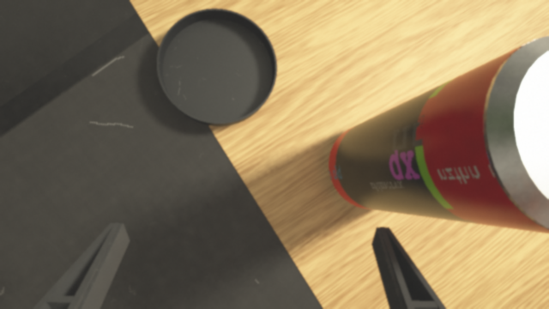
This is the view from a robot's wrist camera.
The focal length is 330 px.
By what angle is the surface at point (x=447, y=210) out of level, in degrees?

90

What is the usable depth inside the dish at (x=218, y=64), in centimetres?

1.0

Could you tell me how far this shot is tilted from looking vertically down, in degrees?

11

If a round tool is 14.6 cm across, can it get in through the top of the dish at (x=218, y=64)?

No.

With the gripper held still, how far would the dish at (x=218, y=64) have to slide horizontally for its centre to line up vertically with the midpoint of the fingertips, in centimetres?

8.8

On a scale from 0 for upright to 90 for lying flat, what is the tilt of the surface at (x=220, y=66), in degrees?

90

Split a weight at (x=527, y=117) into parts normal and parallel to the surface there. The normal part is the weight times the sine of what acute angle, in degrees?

90

